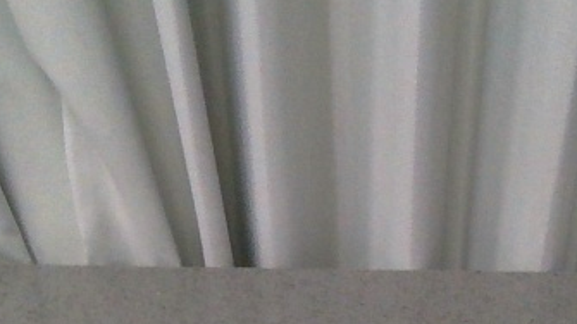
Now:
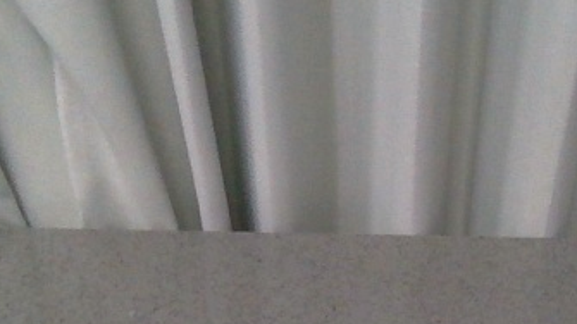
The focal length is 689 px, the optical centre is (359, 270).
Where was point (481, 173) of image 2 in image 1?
[478, 208]
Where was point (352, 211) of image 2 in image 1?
[351, 245]
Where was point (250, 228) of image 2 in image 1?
[252, 264]
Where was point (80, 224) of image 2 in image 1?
[85, 261]
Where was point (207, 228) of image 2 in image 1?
[209, 264]
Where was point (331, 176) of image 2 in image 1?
[331, 212]
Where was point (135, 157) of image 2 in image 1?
[139, 195]
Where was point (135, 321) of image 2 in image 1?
out of view
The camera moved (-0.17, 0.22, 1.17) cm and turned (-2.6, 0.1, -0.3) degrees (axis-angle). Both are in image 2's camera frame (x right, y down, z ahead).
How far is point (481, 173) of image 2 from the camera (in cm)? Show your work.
In image 1: (478, 208)
Lens distortion: small
Corrected for the turn = (478, 208) rotated by (2.6, -0.1, 0.3) degrees = (478, 177)
Disparity in y = 177 − 173 = 4 px, too small to triangulate
Estimated depth ≈ 69.9 cm
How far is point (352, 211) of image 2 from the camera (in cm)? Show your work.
In image 1: (351, 245)
Lens distortion: small
Corrected for the turn = (351, 245) rotated by (2.6, -0.1, 0.3) degrees = (350, 214)
Disparity in y = 214 − 211 = 3 px, too small to triangulate
Estimated depth ≈ 73.2 cm
